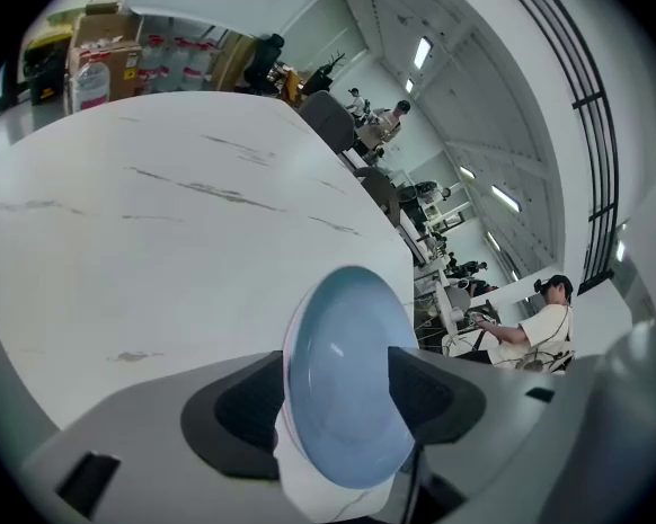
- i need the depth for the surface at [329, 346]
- 185 mm
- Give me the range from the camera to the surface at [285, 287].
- 196 mm
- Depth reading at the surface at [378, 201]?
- 1368 mm
